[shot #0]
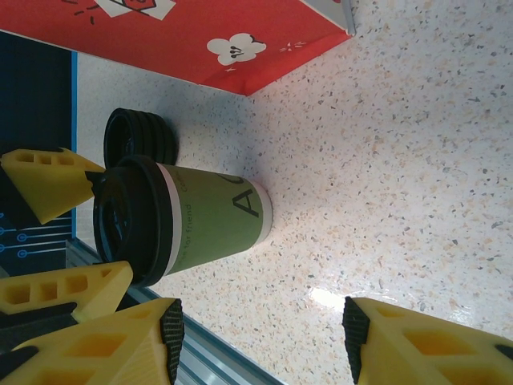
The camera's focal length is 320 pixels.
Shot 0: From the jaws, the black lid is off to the left as seen in the photo.
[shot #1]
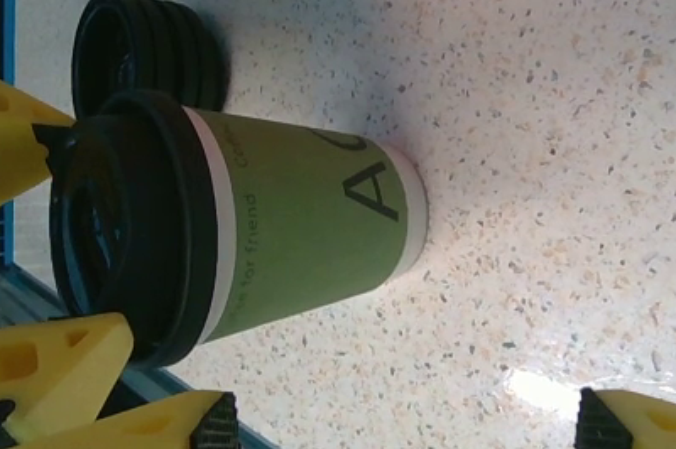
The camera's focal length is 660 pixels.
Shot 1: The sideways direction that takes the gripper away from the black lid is right.
